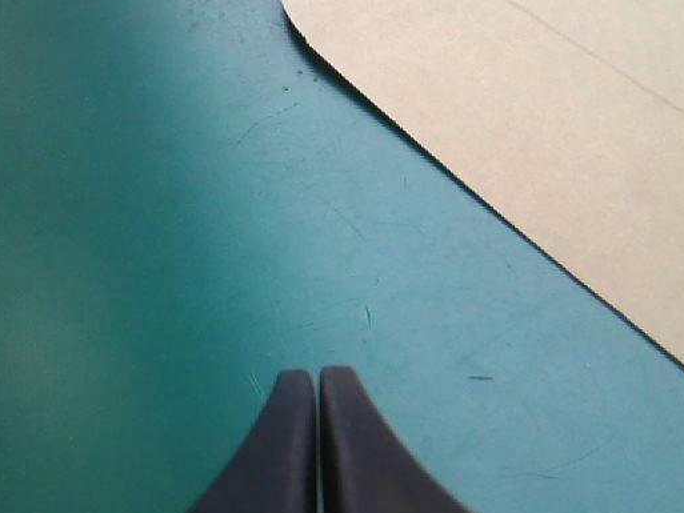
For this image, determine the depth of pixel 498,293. 287 mm
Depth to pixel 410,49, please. 353 mm
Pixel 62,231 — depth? 310 mm
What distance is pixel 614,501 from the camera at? 246 mm
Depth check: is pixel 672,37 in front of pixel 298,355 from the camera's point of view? no
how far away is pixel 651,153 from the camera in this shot 314 mm
